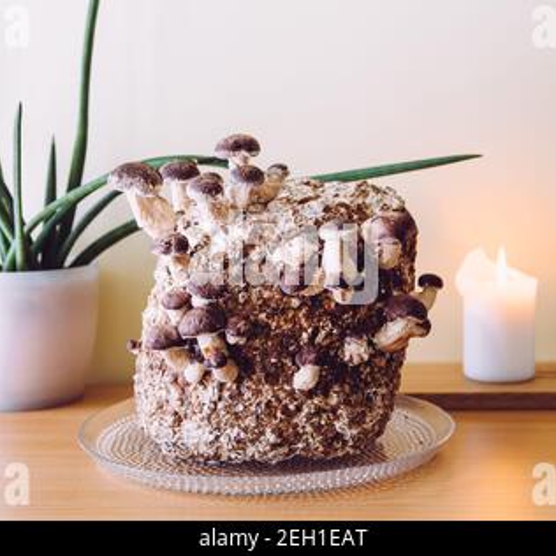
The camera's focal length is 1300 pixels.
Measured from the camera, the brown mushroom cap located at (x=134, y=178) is 0.99 metres away.
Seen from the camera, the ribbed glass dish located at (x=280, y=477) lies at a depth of 0.94 metres.
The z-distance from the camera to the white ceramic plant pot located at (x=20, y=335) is 1.21 metres.
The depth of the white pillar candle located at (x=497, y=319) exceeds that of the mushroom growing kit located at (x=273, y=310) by 0.25 metres.
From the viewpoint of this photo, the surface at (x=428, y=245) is 1.33 metres away.
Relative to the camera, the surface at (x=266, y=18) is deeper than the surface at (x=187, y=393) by 0.33 metres.
